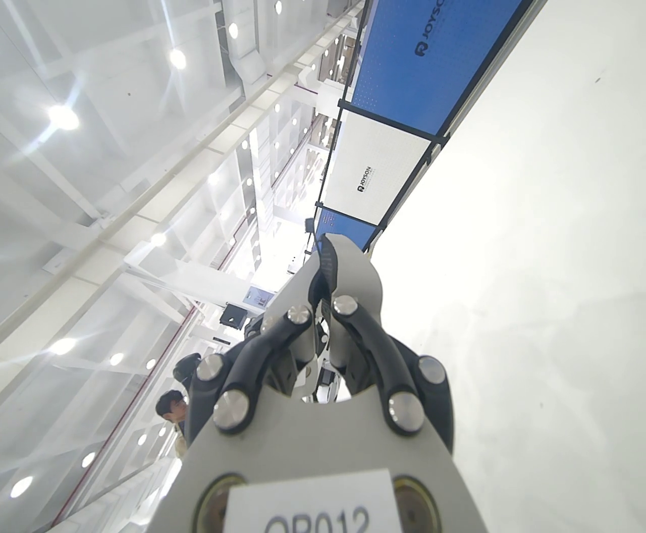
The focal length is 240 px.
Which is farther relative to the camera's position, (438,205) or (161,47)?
(161,47)

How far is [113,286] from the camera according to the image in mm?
4723

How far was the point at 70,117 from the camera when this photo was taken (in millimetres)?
3937

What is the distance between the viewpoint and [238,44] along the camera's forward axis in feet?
19.398

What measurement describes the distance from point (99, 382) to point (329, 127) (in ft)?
31.310

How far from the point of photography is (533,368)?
0.142 meters

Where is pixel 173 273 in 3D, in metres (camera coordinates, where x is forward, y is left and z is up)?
(5.069, 3.443, -0.420)

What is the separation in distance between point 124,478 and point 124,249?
5812mm

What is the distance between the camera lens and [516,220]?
0.656 feet

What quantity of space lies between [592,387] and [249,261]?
796.1 centimetres

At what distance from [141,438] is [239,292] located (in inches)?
187.57

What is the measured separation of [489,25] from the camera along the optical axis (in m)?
1.535

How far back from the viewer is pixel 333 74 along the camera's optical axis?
8.110m

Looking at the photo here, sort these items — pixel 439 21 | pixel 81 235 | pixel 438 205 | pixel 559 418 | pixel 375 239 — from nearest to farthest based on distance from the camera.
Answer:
pixel 559 418 → pixel 438 205 → pixel 439 21 → pixel 375 239 → pixel 81 235

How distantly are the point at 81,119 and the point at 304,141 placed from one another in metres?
5.622

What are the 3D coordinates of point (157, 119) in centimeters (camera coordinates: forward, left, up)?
(528.9, 399.1, 319.4)

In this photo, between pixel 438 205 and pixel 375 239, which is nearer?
pixel 438 205

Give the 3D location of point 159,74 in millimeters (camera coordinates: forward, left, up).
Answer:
(5000, 3737, 4014)

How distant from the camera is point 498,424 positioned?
0.487 ft

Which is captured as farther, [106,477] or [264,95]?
[264,95]

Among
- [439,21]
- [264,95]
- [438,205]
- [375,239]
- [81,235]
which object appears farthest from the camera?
[264,95]

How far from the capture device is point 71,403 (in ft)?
14.275

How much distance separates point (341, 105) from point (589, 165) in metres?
2.412
